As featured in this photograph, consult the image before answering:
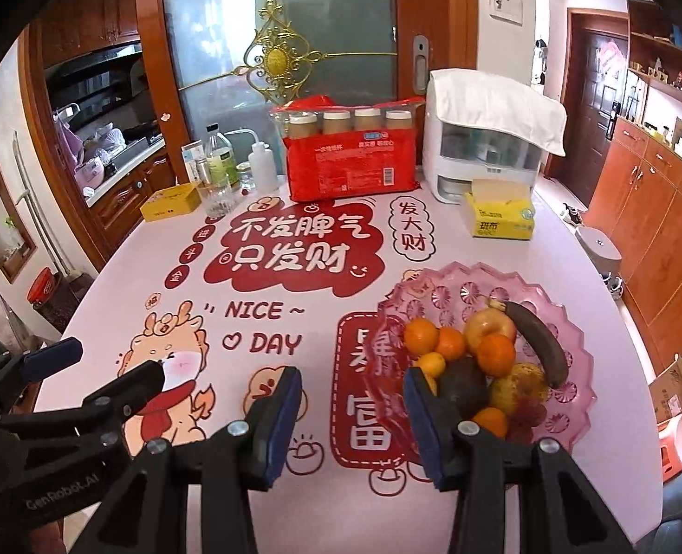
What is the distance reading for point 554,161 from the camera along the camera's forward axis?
226.0 cm

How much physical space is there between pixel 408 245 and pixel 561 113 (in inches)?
17.76

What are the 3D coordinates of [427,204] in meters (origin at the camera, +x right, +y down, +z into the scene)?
(0.185, -0.158, 0.579)

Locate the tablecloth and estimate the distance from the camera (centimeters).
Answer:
(514, 514), 17.3 centimeters

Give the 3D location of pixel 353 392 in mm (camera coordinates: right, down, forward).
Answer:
(14, 132, 305)

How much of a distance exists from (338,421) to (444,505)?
15.0 centimetres

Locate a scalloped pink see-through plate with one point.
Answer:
(574, 347)

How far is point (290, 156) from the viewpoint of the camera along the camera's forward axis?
21.25 inches

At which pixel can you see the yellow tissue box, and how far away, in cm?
[502,213], 45.8 cm

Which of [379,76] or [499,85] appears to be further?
[379,76]

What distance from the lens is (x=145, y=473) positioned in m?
0.050

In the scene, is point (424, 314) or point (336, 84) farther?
point (336, 84)

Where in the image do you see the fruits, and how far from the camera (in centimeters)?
(472, 368), 25.9 centimeters

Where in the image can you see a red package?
[351, 169]

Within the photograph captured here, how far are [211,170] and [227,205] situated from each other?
0.446ft

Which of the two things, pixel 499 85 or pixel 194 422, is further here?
pixel 499 85

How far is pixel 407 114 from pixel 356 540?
69.3 centimetres

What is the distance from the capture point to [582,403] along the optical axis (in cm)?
19.5

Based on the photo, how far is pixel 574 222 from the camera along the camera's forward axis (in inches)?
66.19

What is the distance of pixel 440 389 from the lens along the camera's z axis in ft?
0.840

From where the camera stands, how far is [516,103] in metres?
0.389

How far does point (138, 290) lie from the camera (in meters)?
0.464
